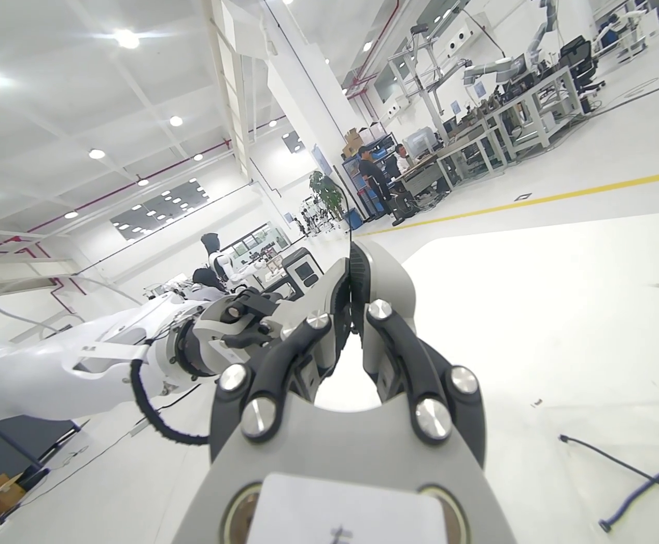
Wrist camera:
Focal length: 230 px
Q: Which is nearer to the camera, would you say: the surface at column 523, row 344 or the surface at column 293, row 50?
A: the surface at column 523, row 344
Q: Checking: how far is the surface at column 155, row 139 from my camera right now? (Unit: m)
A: around 5.50 metres
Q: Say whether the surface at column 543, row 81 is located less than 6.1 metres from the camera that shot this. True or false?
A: true
